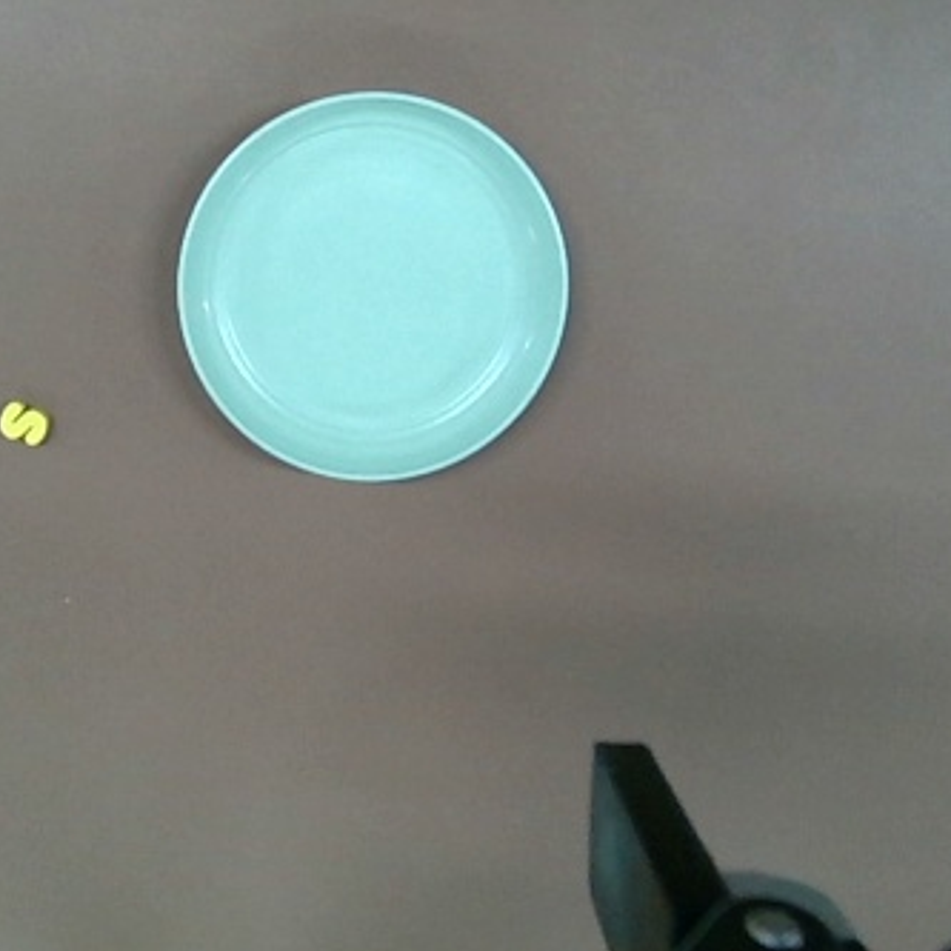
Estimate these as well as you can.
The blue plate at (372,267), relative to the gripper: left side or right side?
right

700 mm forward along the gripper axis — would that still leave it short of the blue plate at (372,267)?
No.

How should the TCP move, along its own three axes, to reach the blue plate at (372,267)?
Right 27 mm / up 62 mm / forward 425 mm.

